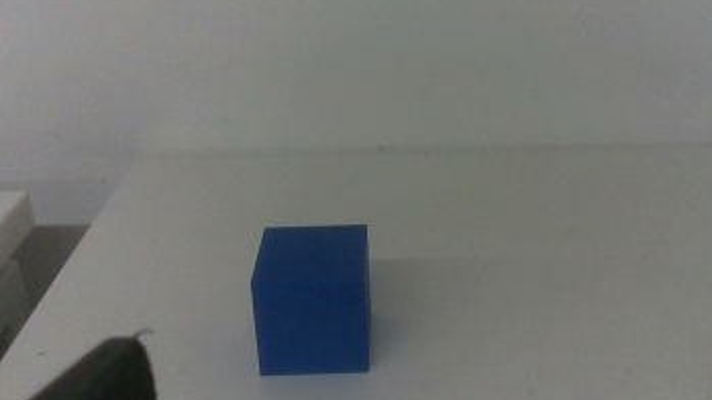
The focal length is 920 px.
quick check: the surface at (188, 298) or the blue cube located at (315, 298) closer to cam? The blue cube located at (315, 298).
I need to know which is nearer the camera, the surface at (537, 103) or the surface at (274, 256). The surface at (274, 256).
Taking 30 centimetres as the threshold, is the surface at (374, 298) beyond it from the camera? (Y/N) Y.
